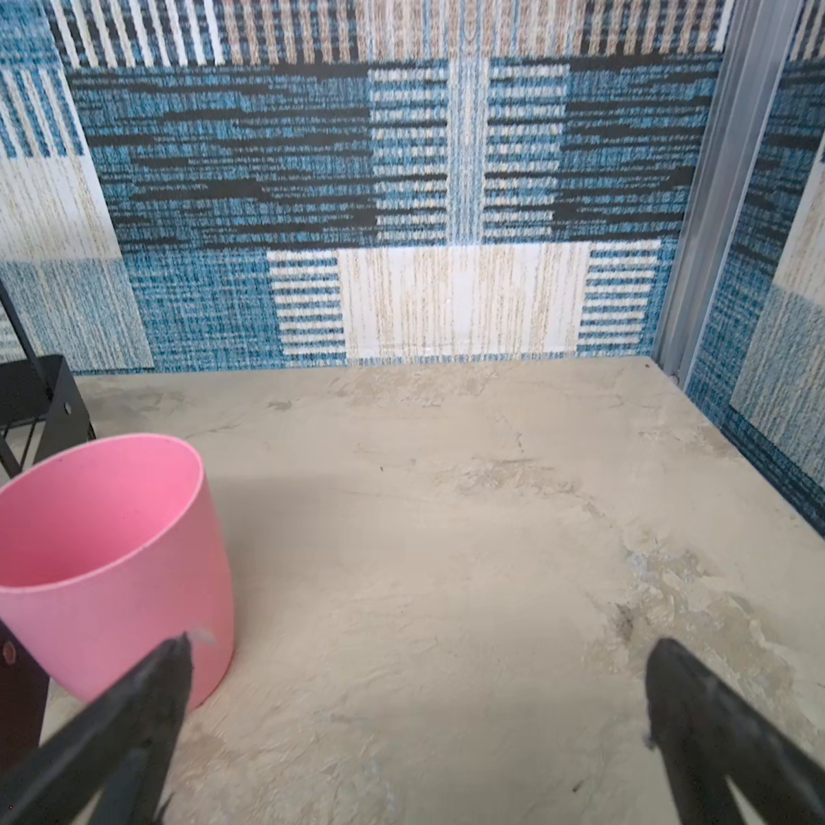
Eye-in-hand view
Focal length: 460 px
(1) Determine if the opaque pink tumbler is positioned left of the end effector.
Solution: yes
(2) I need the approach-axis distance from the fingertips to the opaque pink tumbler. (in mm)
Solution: 52mm
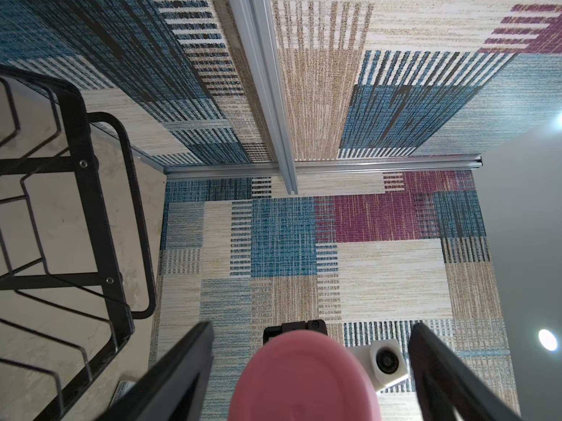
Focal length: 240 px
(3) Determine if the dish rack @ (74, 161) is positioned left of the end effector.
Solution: yes
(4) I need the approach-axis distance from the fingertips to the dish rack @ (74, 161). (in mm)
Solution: 118mm
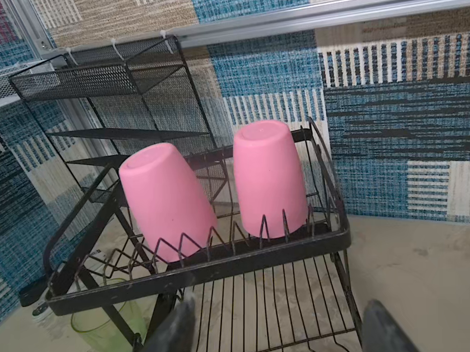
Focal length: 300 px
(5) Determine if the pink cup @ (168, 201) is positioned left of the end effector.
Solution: yes
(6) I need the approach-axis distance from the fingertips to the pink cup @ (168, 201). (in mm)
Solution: 195mm
